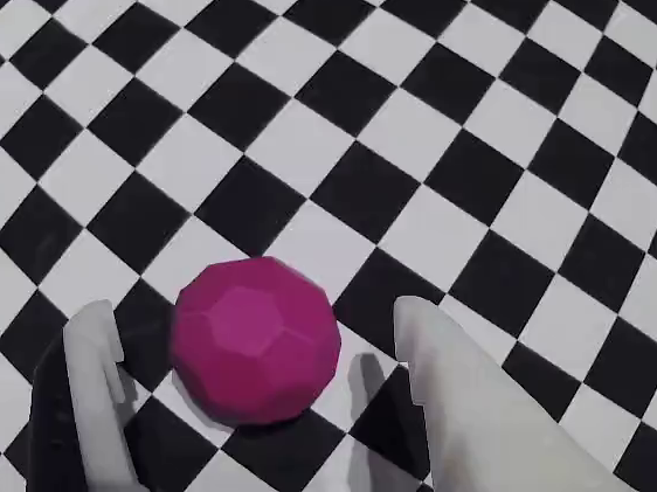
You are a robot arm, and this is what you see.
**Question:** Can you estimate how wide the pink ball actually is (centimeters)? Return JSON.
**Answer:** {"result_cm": 3.2}

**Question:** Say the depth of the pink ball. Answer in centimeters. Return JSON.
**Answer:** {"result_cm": 10.9}

